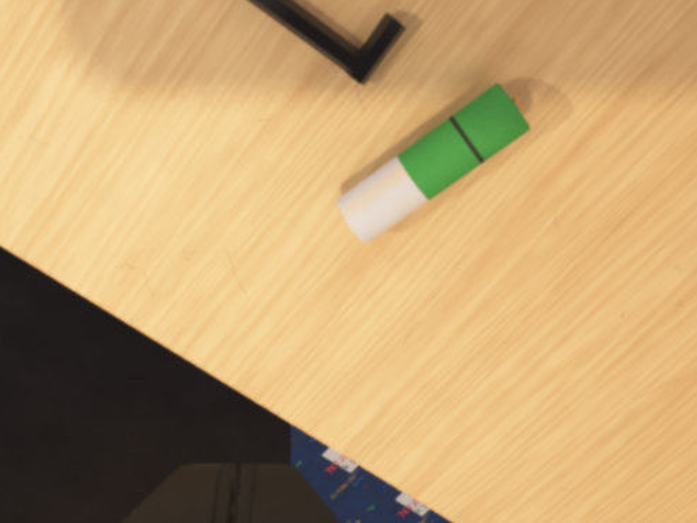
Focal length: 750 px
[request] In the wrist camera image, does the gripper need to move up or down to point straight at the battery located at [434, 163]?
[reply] up
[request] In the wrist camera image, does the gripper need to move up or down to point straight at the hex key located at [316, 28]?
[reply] up
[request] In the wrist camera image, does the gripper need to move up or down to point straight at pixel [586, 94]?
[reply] up
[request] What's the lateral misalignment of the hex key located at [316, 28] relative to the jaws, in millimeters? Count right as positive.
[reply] +12
